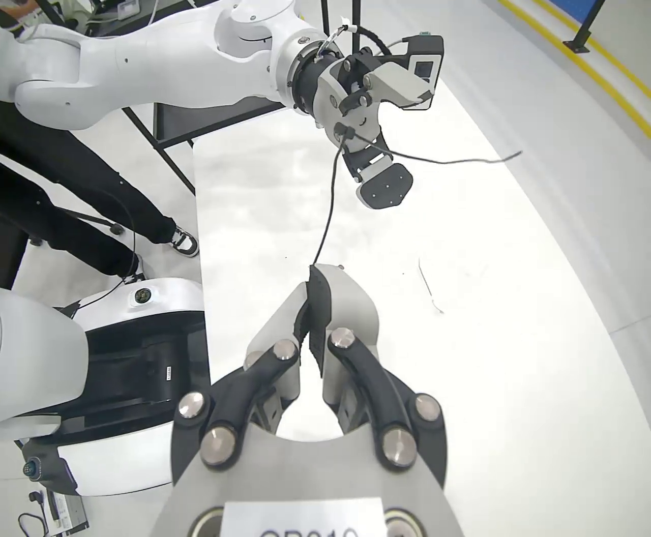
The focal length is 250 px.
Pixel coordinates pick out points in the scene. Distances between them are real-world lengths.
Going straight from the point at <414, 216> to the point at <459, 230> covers 7.7 centimeters.
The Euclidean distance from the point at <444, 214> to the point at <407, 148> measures 16.0 centimeters.
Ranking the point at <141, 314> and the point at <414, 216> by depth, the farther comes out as the point at <141, 314>.
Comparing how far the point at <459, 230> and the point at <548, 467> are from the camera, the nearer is the point at <548, 467>.
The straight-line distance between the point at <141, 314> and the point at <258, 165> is 53.4 centimeters.
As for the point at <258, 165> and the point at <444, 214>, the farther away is the point at <258, 165>.
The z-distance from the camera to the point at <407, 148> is 47.5 centimeters.
